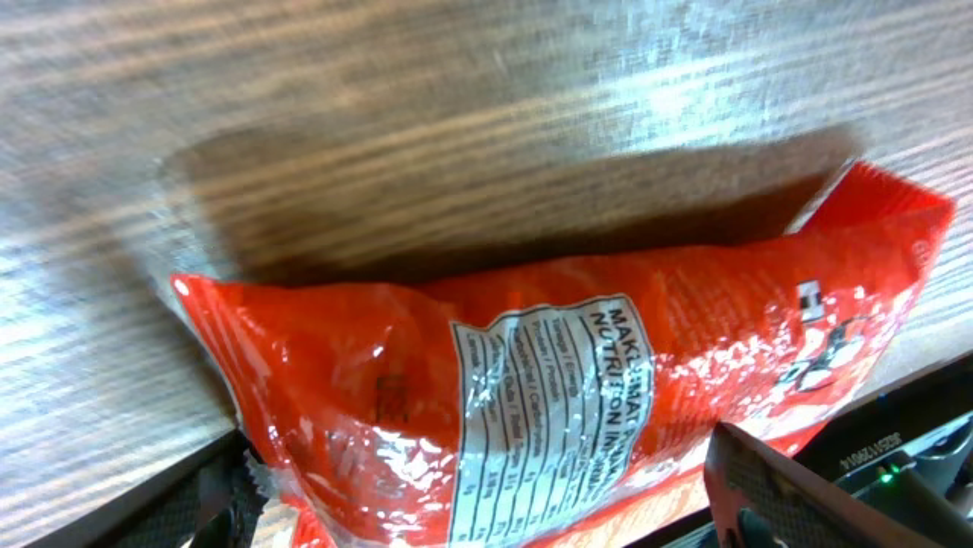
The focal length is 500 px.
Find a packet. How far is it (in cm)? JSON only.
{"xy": [481, 410], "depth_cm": 6.9}
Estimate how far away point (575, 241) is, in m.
0.092
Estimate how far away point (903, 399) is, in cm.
30.0
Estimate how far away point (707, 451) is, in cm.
9.5
